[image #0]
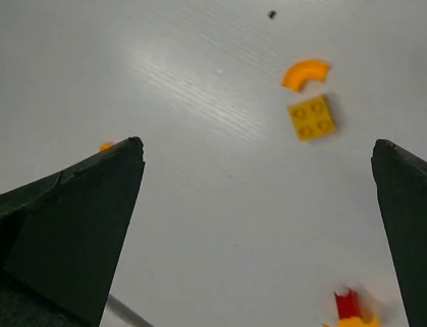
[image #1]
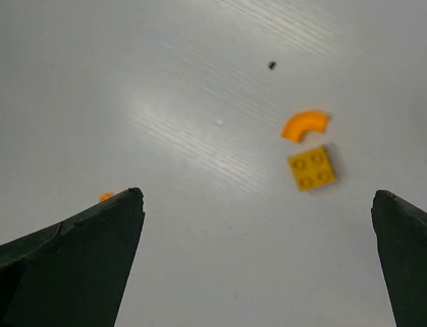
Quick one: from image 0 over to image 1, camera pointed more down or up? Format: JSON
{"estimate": "up"}
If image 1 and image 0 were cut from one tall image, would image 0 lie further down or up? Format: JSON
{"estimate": "down"}
